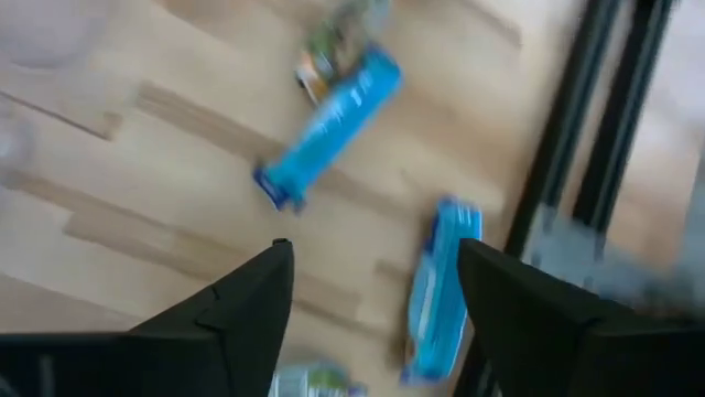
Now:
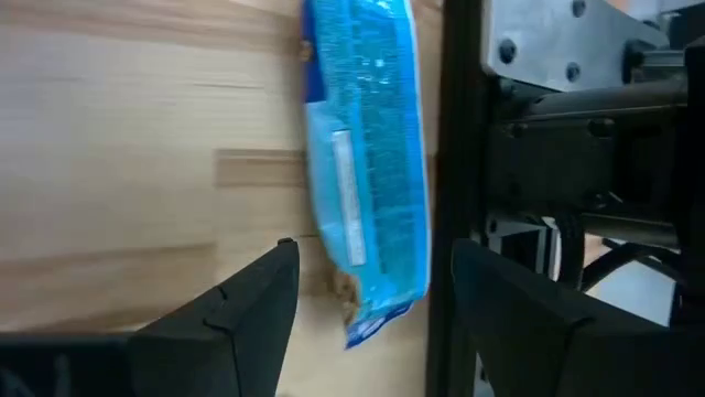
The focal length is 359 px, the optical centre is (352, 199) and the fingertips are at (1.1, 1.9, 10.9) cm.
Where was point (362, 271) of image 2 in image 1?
[424, 343]
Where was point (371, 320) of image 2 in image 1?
[419, 373]
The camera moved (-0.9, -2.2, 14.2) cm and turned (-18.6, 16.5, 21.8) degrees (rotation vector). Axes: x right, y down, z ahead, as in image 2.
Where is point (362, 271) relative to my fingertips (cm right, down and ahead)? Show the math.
Match in image 1: (424, 343)
Lens distortion: small
With the camera's turn undone = (424, 343) rotated by (18.6, -16.5, -21.8) degrees = (343, 205)
Disparity in y = 205 - 271 = -66 px
Pixels from centre = 205 - 199 = 6 px
Depth = (focal length * move down - pixels from centre * move ahead) / disparity = (359 * (-2.2) - 6 * 14.2) / (-66) = (-789.8 - 85.2) / (-66) = -875 / (-66) = 13.3 cm
Right of the camera = (x - centre x) * depth / focal length = (362 - 352) * 13.3 / 359 = 0.4 cm
Down from the camera = (y - centre y) * depth / focal length = (271 - 199) * 13.3 / 359 = 2.7 cm
From the fingertips = (right, down, depth) - fingertips = (0.4, 2.7, 13.3) - (1.1, 1.9, 10.9) = (-0.7, 0.8, 2.4) cm
Between the fingers? no
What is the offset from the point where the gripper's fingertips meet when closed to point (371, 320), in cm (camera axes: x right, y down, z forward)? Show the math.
Match in image 1: (419, 373)
Lens distortion: small
With the camera's turn undone = (419, 373) rotated by (18.6, -16.5, -21.8) degrees = (348, 230)
Disparity in y = 230 - 320 = -90 px
Pixels from centre = 230 - 199 = 31 px
Depth = (focal length * move down - pixels from centre * move ahead) / disparity = (359 * (-2.2) - 31 * 14.2) / (-90) = (-789.8 - 440.2) / (-90) = -1230 / (-90) = 13.7 cm
Right of the camera = (x - centre x) * depth / focal length = (371 - 352) * 13.7 / 359 = 0.7 cm
Down from the camera = (y - centre y) * depth / focal length = (320 - 199) * 13.7 / 359 = 4.6 cm
From the fingertips = (right, down, depth) - fingertips = (0.7, 4.6, 13.7) - (1.1, 1.9, 10.9) = (-0.4, 2.7, 2.8) cm
Between the fingers? no
